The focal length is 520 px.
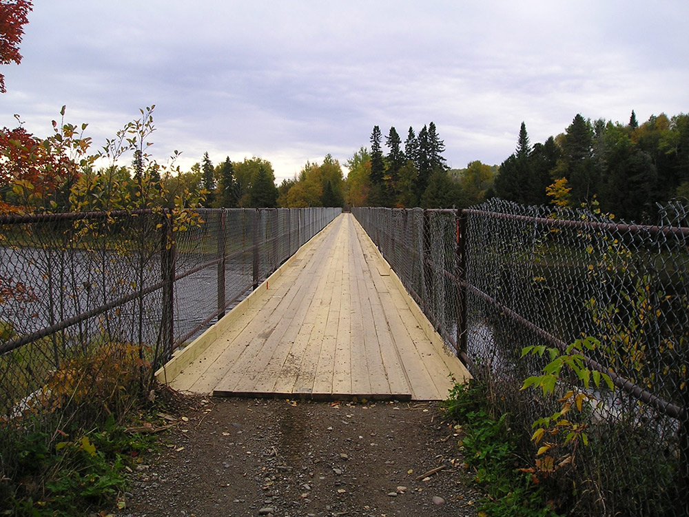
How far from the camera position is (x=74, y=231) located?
119 inches

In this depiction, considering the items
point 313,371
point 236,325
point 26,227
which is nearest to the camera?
point 26,227

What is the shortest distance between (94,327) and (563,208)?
2816mm

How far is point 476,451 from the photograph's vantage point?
10.1ft

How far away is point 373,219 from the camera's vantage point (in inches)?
877

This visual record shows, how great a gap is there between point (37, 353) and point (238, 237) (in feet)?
16.4

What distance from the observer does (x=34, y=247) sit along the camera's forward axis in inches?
105

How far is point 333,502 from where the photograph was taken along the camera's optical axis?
2.75 metres

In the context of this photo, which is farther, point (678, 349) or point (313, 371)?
point (313, 371)

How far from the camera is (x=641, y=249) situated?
2268 mm

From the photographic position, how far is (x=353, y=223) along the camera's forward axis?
48594 millimetres

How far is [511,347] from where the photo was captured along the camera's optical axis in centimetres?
362

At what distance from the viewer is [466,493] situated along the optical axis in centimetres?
280

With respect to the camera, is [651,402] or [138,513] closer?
[651,402]

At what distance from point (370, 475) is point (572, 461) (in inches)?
48.4

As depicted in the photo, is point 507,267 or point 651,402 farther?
point 507,267

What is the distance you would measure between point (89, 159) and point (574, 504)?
10.7 feet

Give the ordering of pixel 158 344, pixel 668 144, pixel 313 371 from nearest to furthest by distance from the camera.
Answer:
pixel 158 344 → pixel 313 371 → pixel 668 144

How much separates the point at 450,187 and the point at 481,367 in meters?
75.7

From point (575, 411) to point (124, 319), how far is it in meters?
2.85

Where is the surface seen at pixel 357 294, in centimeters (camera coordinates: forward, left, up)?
(880, -21, -61)

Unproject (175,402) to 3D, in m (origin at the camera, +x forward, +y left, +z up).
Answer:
(3.85, 1.24, -1.06)

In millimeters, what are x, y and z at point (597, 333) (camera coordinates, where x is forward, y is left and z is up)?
(2646, -1276, -381)
